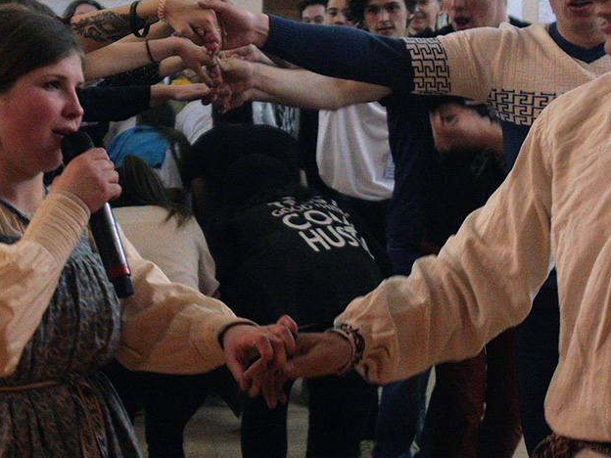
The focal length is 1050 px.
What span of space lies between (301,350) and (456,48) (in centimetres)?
96

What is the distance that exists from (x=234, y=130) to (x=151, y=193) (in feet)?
1.24

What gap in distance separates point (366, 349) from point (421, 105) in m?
1.28

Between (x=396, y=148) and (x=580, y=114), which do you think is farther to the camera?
(x=396, y=148)

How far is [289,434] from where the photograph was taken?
4.27 meters

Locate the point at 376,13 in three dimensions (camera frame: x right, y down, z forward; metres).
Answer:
(0.30, -0.91, 4.45)

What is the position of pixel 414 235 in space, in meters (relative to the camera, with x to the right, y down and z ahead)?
(0.31, 0.02, 3.00)

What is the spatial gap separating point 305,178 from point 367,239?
3.48 feet

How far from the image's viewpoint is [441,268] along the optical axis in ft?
5.63

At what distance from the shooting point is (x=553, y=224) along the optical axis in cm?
159

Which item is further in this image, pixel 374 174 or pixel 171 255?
pixel 374 174

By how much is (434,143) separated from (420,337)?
1230 mm

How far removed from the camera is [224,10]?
2.28 m

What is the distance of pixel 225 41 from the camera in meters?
2.33

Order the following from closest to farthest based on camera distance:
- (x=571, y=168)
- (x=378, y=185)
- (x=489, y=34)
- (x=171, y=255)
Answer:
1. (x=571, y=168)
2. (x=489, y=34)
3. (x=171, y=255)
4. (x=378, y=185)

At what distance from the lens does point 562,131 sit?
161 cm

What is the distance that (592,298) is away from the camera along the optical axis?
147cm

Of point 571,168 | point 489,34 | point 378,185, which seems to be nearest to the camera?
point 571,168

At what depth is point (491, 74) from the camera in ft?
7.96

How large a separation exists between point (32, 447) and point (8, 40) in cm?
64

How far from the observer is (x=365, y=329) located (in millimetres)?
1753

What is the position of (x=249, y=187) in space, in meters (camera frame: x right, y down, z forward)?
(-0.16, -0.12, 3.05)

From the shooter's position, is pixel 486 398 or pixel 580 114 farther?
pixel 486 398
